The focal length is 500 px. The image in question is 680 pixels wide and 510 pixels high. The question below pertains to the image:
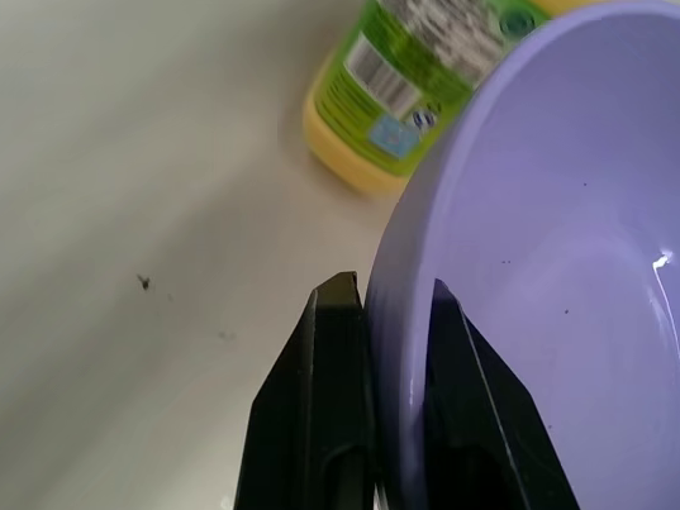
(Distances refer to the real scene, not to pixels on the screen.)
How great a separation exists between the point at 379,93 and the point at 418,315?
13.9 cm

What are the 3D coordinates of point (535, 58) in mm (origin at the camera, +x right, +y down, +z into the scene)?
(33, -33, 81)

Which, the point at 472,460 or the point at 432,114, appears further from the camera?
the point at 432,114

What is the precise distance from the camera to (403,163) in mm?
211

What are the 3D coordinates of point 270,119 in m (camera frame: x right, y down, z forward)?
(-0.034, -0.066, 0.243)

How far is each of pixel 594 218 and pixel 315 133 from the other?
0.121m

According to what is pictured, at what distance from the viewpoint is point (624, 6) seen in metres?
0.088

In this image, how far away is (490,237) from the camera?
121 mm

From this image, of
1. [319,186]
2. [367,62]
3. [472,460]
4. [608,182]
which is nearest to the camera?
[472,460]

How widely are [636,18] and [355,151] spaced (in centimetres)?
12.9

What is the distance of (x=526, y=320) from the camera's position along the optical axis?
127 millimetres

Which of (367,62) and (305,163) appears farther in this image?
(305,163)

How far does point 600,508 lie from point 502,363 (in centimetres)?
9.8

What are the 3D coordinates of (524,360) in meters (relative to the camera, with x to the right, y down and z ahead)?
(0.047, 0.027, 0.126)

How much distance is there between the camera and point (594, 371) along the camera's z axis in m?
0.135

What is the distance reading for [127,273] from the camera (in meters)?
0.198

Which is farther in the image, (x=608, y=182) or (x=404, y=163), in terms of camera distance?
(x=404, y=163)

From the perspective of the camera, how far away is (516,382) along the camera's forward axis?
2.53 inches

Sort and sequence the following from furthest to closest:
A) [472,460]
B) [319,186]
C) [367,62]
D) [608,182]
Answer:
1. [319,186]
2. [367,62]
3. [608,182]
4. [472,460]

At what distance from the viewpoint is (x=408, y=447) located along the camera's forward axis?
6.2 centimetres

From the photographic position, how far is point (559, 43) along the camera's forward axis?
8.6 cm

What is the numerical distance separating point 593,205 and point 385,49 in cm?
8.8
